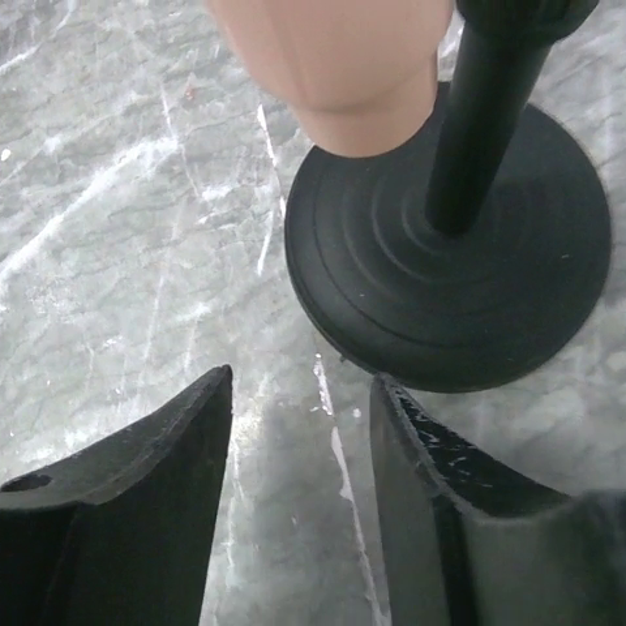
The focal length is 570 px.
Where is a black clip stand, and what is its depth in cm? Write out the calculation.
Pixel: (449, 234)
Endpoints: (291, 196), (604, 196)
Apparent size = 604 - 291 = 313 px
Real size: about 10.5 cm
Depth = focal length * real size / apparent size = 570 * 10.5 / 313 = 19.1 cm
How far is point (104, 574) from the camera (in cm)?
6.6
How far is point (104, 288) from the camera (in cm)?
20.1
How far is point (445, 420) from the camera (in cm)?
18.3
